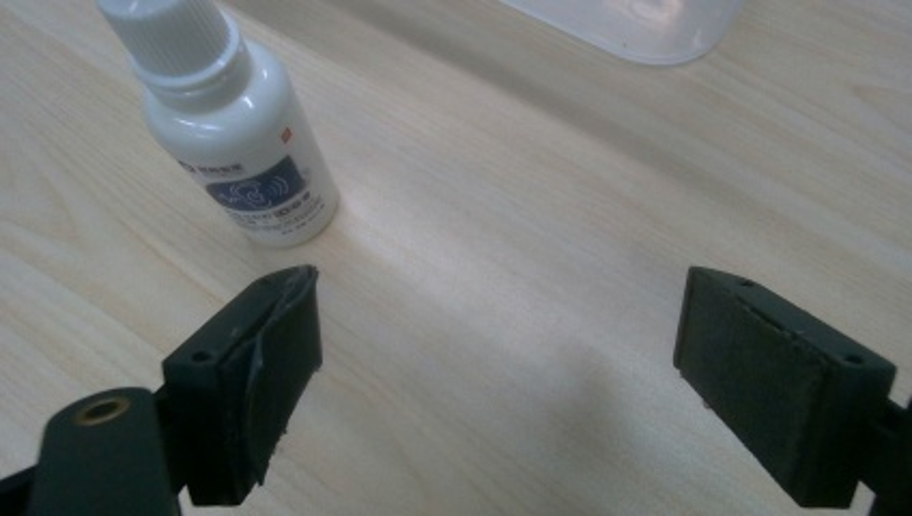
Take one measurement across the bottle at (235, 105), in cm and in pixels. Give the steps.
Actual span ≈ 2.8 cm
Edges: (158, 139), (288, 83)
Apparent span = √((288 - 158)² + (139 - 83)²) = 142 px
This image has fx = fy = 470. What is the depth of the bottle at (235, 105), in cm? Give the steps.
Distance = focal length × actual span / apparent span = 470 × 2.8 / 142 = 9.3 cm
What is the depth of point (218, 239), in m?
0.138
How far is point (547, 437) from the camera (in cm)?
11.8
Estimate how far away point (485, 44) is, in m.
0.166
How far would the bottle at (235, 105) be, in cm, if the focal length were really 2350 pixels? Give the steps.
Distance = focal length × actual span / apparent span = 2350 × 2.8 / 142 = 46.3 cm
